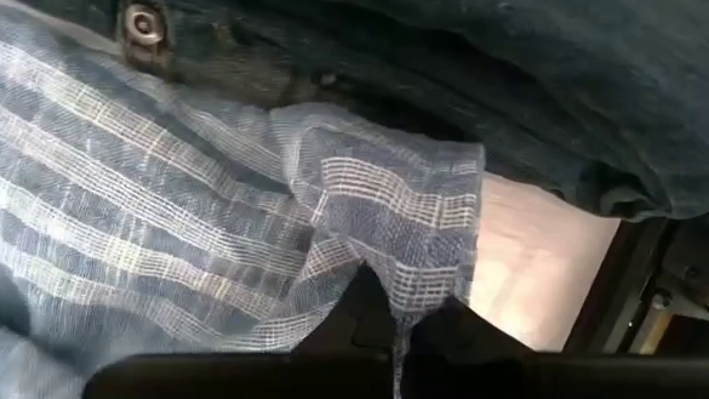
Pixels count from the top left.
For pixel (455, 258) versus pixel (313, 103), the deeper object is pixel (313, 103).
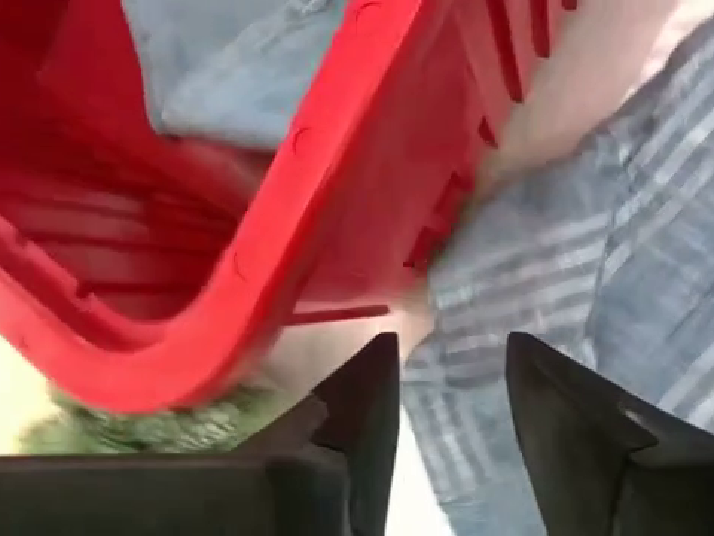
For pixel (409, 271) versus pixel (214, 49), the deeper object is pixel (214, 49).
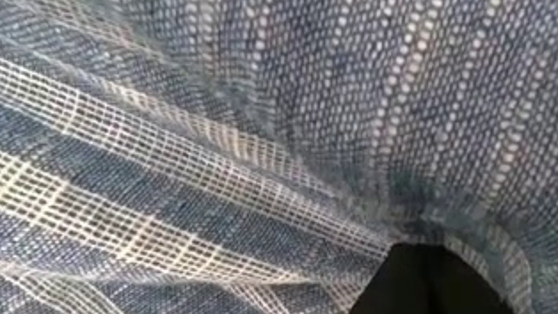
For pixel (182, 229) versus pixel (491, 307), the deeper object is pixel (182, 229).
